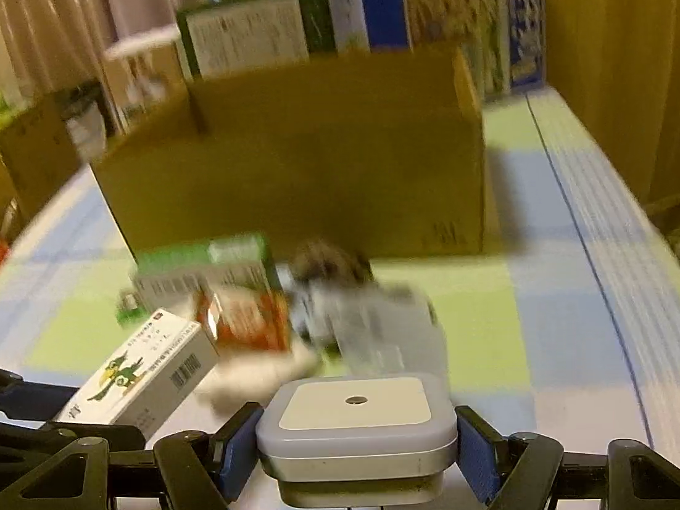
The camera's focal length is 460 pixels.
<question>Real-world size check: the cardboard box at (360, 153) or the red snack packet, which is smaller?</question>
<answer>the red snack packet</answer>
<question>The red snack packet doesn't move. Which way, right or left, does the cardboard box at (360, 153) need to travel in the image to reach it?</question>
<answer>left</answer>
<question>quick one: in the image, would the cardboard box at (360, 153) go down or up to get to the red snack packet?</question>
<answer>down</answer>
